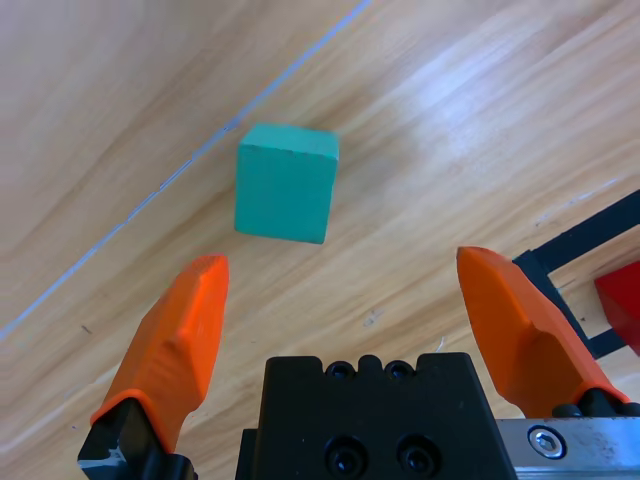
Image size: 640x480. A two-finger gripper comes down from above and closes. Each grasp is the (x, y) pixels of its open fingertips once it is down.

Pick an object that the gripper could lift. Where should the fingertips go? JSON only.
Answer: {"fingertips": [[225, 164], [355, 181]]}

